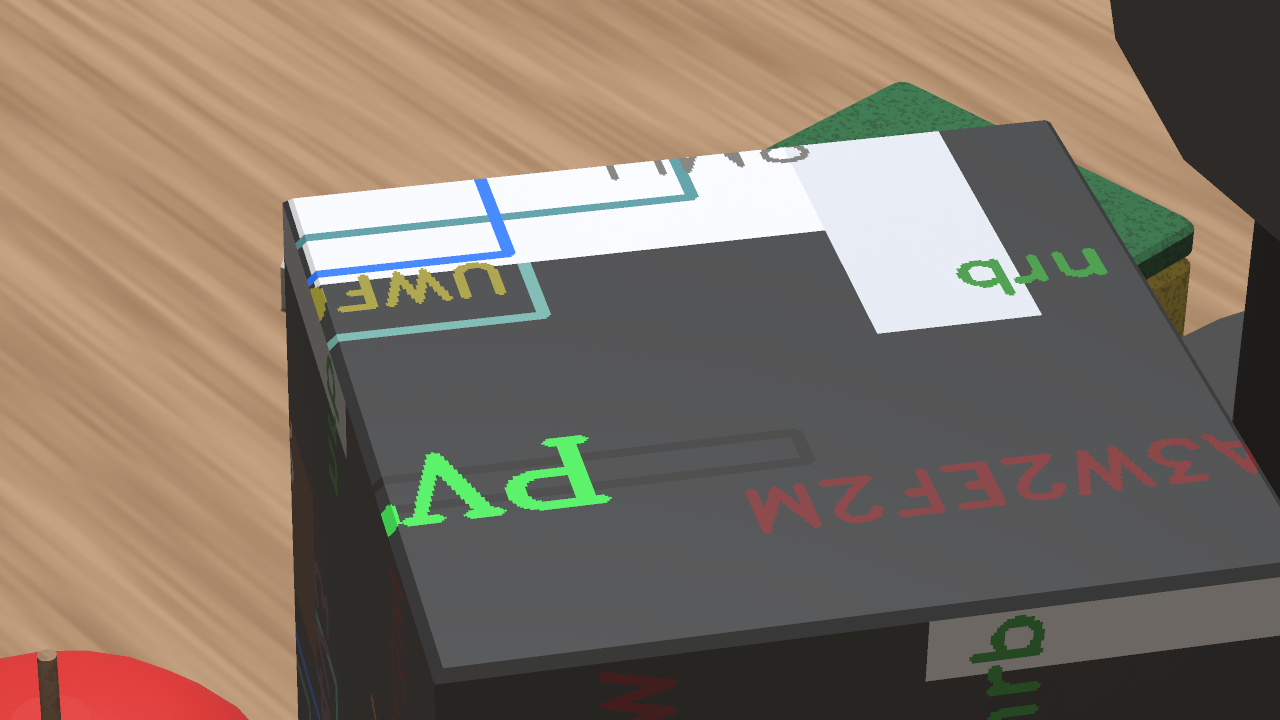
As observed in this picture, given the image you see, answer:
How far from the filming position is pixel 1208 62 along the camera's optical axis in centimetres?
59.6

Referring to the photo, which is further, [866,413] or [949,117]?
[949,117]

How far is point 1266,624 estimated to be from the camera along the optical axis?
341 mm

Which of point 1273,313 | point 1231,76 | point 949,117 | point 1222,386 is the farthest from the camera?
point 949,117

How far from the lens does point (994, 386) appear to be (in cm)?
35.9

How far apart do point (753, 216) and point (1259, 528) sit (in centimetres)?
5.9

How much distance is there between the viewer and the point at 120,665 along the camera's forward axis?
57.6cm

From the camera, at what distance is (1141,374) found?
0.361 metres

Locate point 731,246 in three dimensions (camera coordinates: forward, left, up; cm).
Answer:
(37.6, -0.8, 1.0)

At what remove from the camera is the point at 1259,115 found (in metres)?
0.595

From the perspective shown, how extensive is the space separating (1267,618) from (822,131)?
39.6 cm

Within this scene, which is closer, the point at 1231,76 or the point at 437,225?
the point at 437,225

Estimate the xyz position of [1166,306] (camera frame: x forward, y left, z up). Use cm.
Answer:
(71.3, -8.5, 0.9)

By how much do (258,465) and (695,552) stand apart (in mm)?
387

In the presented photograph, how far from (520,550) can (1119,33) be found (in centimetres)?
28.0

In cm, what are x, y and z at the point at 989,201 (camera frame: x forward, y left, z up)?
(38.3, -3.0, 1.4)

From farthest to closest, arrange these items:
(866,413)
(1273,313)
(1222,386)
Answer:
(1222,386)
(1273,313)
(866,413)

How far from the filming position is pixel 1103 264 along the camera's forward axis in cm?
37.5

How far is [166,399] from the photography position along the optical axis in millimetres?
736

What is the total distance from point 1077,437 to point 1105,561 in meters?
0.017

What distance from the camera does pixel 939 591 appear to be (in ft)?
1.101

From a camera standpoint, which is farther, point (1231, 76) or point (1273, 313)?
point (1273, 313)

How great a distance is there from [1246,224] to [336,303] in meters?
0.442
